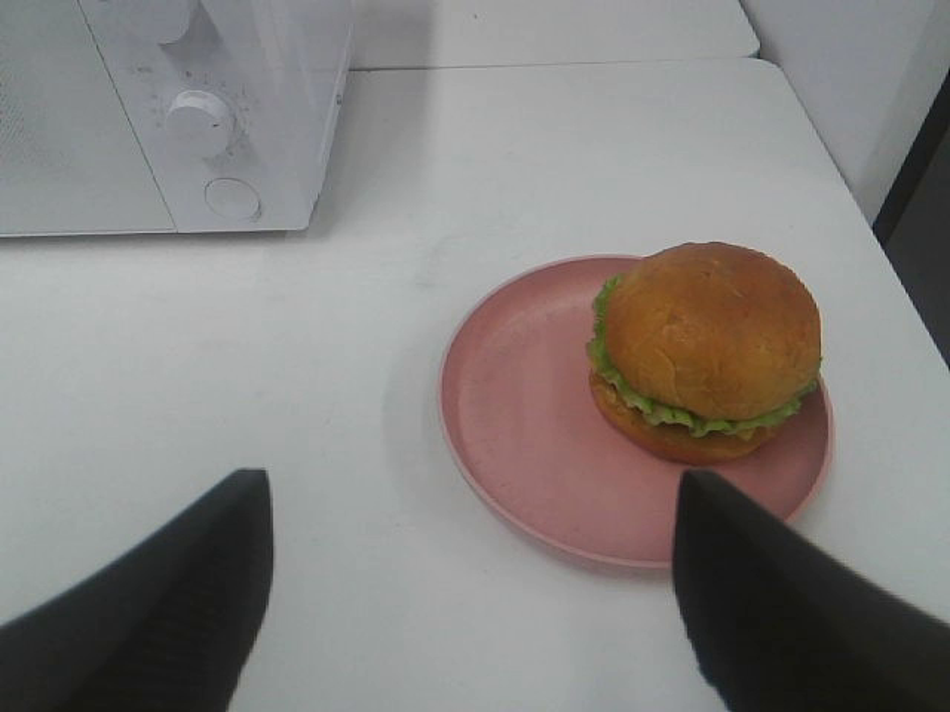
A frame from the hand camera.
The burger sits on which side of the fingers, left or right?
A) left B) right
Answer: B
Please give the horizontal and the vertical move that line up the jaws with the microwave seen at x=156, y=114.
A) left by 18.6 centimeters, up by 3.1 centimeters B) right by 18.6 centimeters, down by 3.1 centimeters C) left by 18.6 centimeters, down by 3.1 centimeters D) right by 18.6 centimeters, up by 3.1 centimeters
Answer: A
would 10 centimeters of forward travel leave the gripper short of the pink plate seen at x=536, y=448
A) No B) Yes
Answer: B
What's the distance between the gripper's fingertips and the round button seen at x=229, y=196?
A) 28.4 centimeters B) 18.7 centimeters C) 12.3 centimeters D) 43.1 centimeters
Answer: D
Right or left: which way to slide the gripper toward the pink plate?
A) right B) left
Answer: A
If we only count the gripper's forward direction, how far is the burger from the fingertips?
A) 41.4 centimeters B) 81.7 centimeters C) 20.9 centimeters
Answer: C
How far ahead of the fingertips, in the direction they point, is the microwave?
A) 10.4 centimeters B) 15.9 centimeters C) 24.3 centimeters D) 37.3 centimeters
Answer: D
